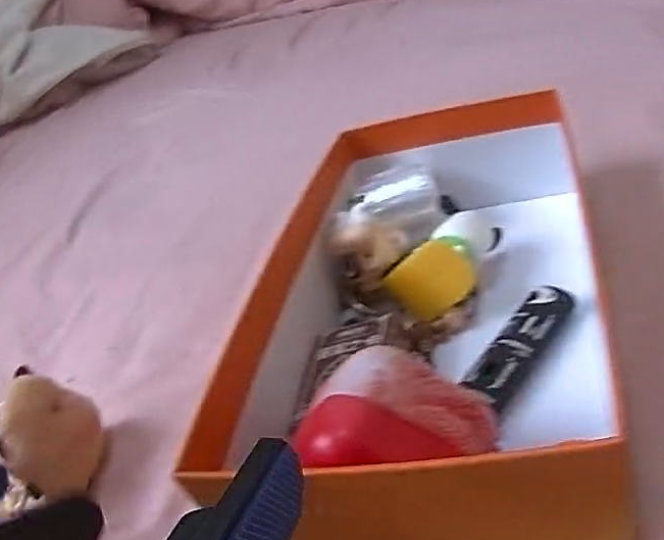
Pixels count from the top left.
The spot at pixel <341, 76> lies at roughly 67.8 cm from the camera.
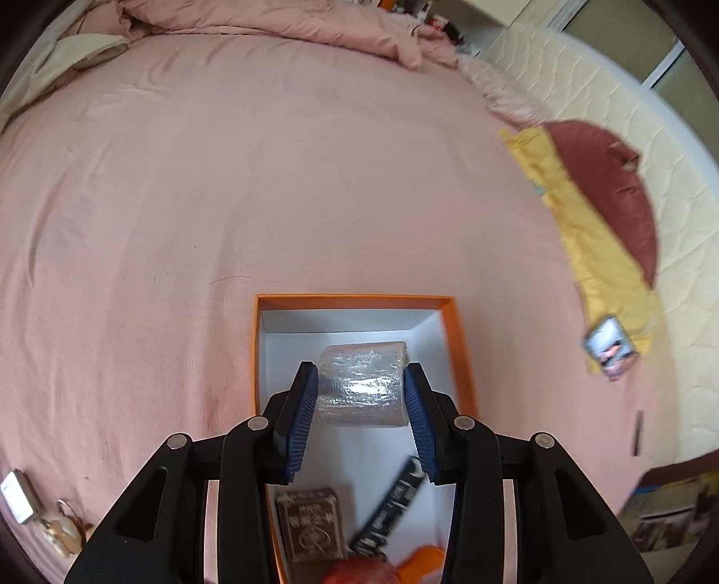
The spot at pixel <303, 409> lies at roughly 8.5 cm from the camera.
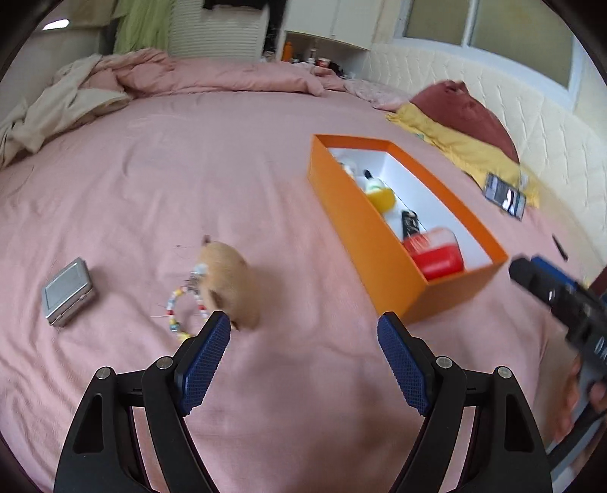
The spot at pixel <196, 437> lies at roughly 9.5 cm from the camera.
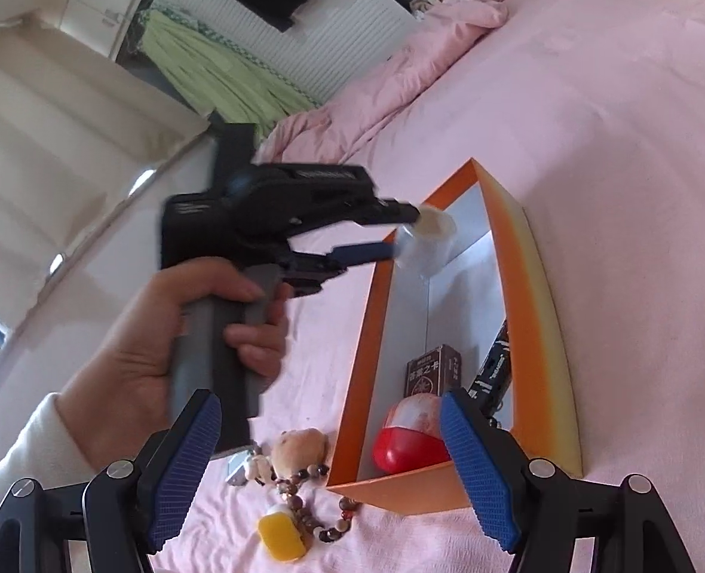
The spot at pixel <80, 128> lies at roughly 123.4 cm from the camera.
